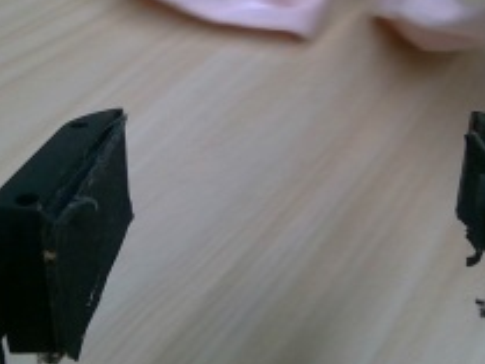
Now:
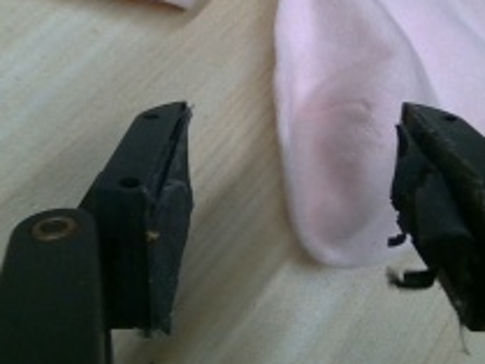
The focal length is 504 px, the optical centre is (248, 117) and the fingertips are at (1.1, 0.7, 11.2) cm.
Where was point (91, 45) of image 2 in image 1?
[245, 64]
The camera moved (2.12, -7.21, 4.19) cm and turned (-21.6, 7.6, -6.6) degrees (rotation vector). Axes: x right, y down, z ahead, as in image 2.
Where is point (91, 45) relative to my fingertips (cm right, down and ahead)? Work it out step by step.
Match in image 1: (245, 64)
Lens distortion: small
Without the rotation = (245, 64) rotated by (21.6, -7.6, 6.6) degrees = (191, -152)
Disparity in y = -152 − 45 = -197 px
Pixels from centre = -152 − 117 = -269 px
Depth = (focal length × move down − pixels from centre × move ahead) ÷ disparity = (504 × (-7.21) − (-269) × 4.19) ÷ (-197) = (-3633.84 − (-1127.11)) ÷ (-197) = -2506.73 ÷ (-197) = 12.7 cm
Right of the camera = (x − centre x) × depth ÷ focal length = (91 − 248) × 12.7 ÷ 504 = -4.0 cm
Down from the camera = (y − centre y) × depth ÷ focal length = (45 − 117) × 12.7 ÷ 504 = -1.8 cm
From the fingertips = (right, down, depth) − fingertips = (-4.0, -1.8, 12.7) − (1.1, 0.7, 11.2) = (-5.1, -2.5, 1.5) cm
Between the fingers? no
